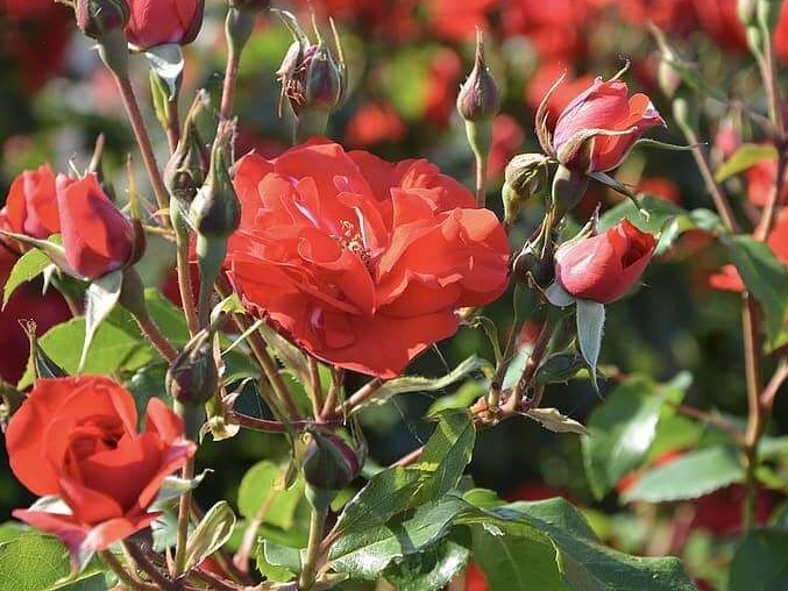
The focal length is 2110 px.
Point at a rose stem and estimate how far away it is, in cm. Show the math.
Pixel: (142, 137)
Edges: (108, 68), (165, 209)
Apparent span = sqrt((165 - 108)^2 + (209 - 68)^2) = 152 px
Physical span ≈ 4.2 cm
Distance = focal length * physical span / apparent span = 2110 * 4.2 / 152 = 58.3 cm
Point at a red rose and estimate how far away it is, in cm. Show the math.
Pixel: (362, 254)
Edges: (241, 223), (502, 289)
Apparent span = sqrt((502 - 241)^2 + (289 - 223)^2) = 269 px
Physical span ≈ 6.8 cm
Distance = focal length * physical span / apparent span = 2110 * 6.8 / 269 = 53.3 cm
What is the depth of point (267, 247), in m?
0.53
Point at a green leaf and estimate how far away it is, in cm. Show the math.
Pixel: (412, 478)
Edges: (331, 552), (474, 429)
Apparent span = sqrt((474 - 331)^2 + (552 - 429)^2) = 189 px
Physical span ≈ 4.8 cm
Distance = focal length * physical span / apparent span = 2110 * 4.8 / 189 = 53.6 cm
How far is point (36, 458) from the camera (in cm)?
48.8
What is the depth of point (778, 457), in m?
0.87
